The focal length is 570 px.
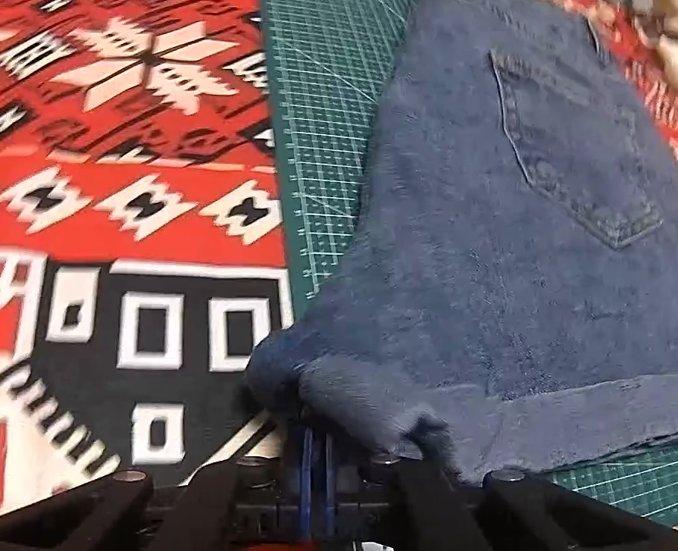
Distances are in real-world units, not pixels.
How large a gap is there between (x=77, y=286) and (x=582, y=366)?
0.702 ft

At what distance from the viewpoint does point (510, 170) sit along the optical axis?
28.0cm

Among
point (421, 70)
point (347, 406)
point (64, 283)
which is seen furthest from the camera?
point (421, 70)

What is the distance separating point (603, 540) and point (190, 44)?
304 mm

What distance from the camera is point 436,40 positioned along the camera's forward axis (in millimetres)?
300

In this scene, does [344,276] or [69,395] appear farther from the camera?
[344,276]

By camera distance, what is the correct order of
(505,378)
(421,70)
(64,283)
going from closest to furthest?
1. (64,283)
2. (505,378)
3. (421,70)

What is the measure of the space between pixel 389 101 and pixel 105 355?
6.99 inches

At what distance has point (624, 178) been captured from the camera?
310mm

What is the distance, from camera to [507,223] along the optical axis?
0.26m

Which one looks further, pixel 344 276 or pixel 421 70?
pixel 421 70

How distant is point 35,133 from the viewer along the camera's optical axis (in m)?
0.23

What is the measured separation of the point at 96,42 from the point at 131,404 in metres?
0.21

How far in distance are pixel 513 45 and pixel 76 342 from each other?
304 millimetres

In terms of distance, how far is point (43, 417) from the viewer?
168 millimetres

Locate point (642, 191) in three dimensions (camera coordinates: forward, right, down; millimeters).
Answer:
(308, 186, -53)

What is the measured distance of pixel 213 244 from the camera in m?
0.23

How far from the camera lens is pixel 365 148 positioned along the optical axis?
280 millimetres

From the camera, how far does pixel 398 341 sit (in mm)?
199

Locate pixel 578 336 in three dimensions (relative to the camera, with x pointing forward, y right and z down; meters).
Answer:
(0.242, 0.110, 0.027)

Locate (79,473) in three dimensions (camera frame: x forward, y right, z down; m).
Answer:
(0.163, -0.085, 0.064)

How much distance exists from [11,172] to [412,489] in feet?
0.70
